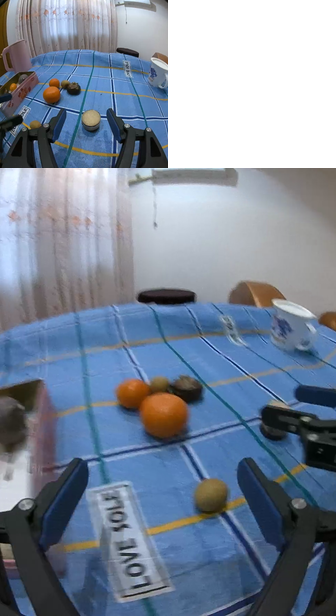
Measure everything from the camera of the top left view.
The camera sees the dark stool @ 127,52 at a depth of 156.2 cm.
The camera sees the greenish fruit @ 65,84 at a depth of 23.1 cm.
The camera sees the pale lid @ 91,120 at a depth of 12.0 cm.
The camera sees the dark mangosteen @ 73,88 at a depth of 21.0 cm.
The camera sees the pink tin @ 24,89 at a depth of 21.1 cm.
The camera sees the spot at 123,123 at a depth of 7.4 cm.
